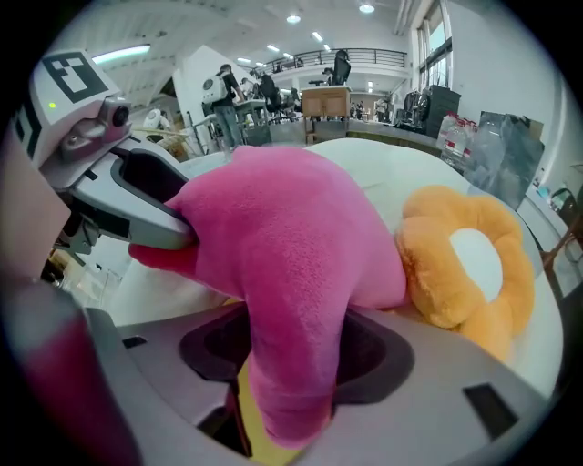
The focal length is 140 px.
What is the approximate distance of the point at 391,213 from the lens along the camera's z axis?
0.25 meters

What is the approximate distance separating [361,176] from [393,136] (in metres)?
1.83

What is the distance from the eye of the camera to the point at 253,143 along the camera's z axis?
2229mm

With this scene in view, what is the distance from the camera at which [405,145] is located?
4.086 ft

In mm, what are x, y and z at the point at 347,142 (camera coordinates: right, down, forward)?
(157, -275, 359)

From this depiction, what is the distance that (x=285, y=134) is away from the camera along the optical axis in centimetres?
208.3

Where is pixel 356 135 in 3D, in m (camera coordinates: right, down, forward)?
(0.779, -1.255, 1.460)

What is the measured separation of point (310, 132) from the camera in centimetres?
183.1

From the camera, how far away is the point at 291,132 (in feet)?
6.65

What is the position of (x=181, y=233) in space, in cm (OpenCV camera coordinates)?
(-8.9, 0.0, 8.9)

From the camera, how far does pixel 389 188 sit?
0.888ft

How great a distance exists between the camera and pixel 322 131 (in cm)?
182.2

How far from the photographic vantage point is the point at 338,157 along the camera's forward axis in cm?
33.4
